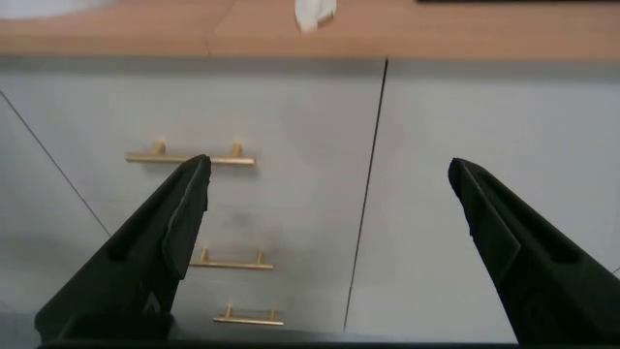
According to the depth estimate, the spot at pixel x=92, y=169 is 39 centimetres from the camera.
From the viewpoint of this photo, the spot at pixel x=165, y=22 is 25 centimetres away.
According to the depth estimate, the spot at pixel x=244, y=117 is 32 centimetres from the camera.
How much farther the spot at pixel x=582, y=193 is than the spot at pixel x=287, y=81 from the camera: 9 centimetres.
